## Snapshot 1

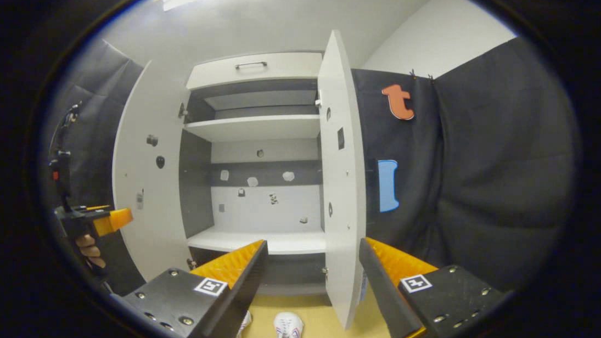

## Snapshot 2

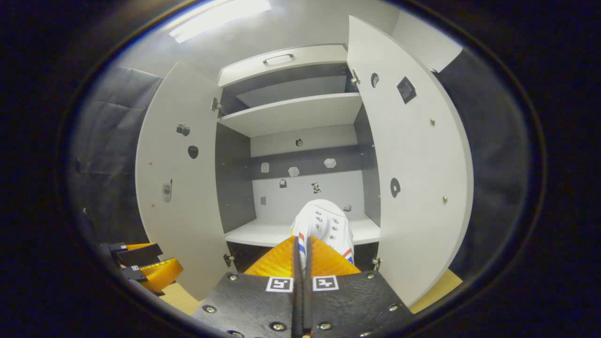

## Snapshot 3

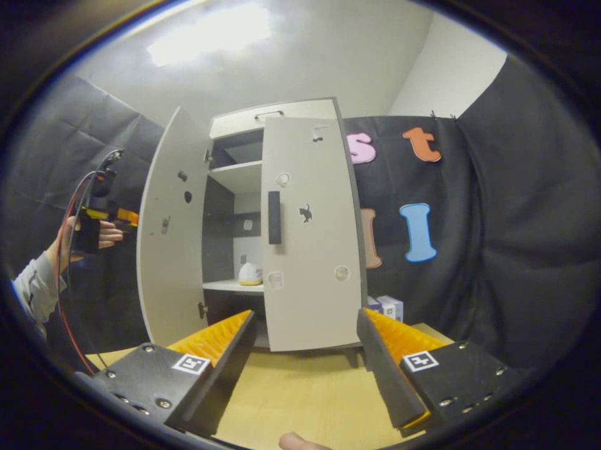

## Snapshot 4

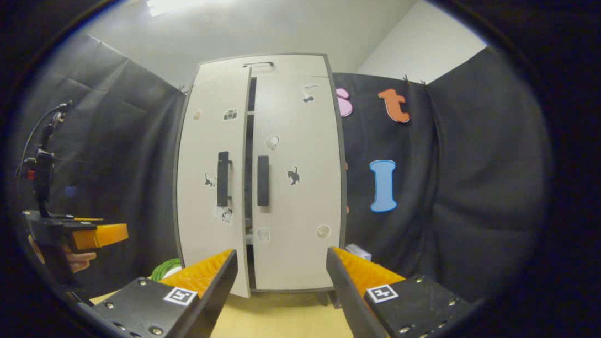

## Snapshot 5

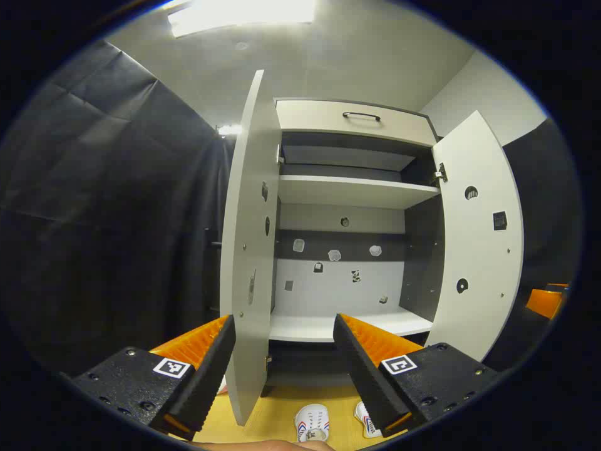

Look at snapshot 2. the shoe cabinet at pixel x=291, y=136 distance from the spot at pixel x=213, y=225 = 51.6 centimeters.
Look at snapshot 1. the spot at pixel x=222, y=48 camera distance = 145.1 centimeters.
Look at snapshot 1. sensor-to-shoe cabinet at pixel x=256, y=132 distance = 65.8 centimeters.
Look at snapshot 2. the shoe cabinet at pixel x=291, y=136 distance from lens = 66.3 centimeters.
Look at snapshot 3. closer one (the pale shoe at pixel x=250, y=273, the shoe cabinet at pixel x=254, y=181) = The pale shoe.
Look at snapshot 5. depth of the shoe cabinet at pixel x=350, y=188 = 51.7 centimeters.
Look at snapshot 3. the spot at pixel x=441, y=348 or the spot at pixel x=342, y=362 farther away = The spot at pixel x=342, y=362.
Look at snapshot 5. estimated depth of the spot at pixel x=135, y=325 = 40.8 centimeters.
